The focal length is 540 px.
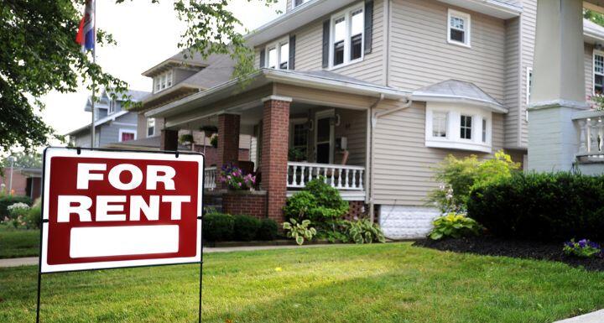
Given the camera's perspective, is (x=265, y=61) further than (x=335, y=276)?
Yes

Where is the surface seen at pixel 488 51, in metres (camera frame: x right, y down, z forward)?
(6.28, -3.70, 18.31)

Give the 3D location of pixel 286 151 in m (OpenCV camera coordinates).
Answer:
(-0.38, -0.25, 13.50)

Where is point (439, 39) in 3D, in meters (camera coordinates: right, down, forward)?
(4.35, -3.84, 17.17)

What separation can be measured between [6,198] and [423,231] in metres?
23.4

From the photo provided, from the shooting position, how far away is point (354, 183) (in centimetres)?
1496

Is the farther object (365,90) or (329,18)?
(329,18)

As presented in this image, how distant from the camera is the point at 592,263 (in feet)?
21.0

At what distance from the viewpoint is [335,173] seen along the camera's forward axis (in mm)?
15703

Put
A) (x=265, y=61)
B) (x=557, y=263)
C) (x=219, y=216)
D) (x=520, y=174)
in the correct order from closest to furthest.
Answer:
1. (x=557, y=263)
2. (x=520, y=174)
3. (x=219, y=216)
4. (x=265, y=61)

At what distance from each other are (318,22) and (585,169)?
11.7 m

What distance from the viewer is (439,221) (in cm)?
894

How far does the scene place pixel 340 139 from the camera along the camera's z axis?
16.5 meters

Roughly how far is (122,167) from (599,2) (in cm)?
976

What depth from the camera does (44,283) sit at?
6633 millimetres

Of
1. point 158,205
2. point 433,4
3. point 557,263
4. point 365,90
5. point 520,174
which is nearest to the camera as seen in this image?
point 158,205

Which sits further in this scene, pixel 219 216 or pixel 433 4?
pixel 433 4

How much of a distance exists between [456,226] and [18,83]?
31.6 ft

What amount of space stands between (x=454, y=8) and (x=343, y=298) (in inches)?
563

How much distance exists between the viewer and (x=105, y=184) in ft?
12.5

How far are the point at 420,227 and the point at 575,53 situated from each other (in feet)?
27.2

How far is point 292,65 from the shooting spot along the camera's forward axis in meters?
20.2

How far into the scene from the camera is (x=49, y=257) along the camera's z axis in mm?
3609
